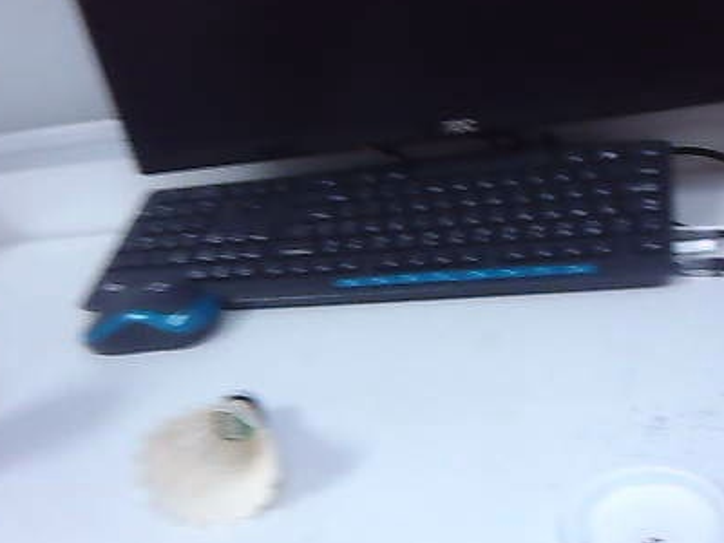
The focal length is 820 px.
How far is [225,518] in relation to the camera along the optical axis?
40.5 centimetres

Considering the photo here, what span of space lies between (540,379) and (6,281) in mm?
527

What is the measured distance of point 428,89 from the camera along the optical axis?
60.5 centimetres

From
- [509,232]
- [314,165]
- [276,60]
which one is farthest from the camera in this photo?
[314,165]

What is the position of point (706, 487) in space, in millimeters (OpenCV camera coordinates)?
(149, 94, 340)

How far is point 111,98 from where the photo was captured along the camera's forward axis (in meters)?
0.68

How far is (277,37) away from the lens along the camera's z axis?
61.8cm

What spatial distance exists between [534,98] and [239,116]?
22.8 centimetres

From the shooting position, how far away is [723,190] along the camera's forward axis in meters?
0.62

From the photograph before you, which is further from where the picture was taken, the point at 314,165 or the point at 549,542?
the point at 314,165

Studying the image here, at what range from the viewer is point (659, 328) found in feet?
1.53

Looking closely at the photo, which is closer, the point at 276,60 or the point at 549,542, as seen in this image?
the point at 549,542

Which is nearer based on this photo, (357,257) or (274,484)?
(274,484)

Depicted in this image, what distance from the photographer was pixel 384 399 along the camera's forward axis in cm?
46.7

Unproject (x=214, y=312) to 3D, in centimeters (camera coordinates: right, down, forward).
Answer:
(-10.3, 2.9, 59.4)

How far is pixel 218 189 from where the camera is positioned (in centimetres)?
71.6

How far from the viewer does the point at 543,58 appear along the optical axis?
1.874 ft

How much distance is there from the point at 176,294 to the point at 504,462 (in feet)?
0.94

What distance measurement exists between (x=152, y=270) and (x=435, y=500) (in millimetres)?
354

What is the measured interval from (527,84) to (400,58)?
0.303 feet

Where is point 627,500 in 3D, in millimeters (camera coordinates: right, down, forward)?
(116, 100, 346)

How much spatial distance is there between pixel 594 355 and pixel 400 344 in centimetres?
12.4

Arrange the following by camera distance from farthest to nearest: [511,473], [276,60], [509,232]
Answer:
[276,60] > [509,232] > [511,473]
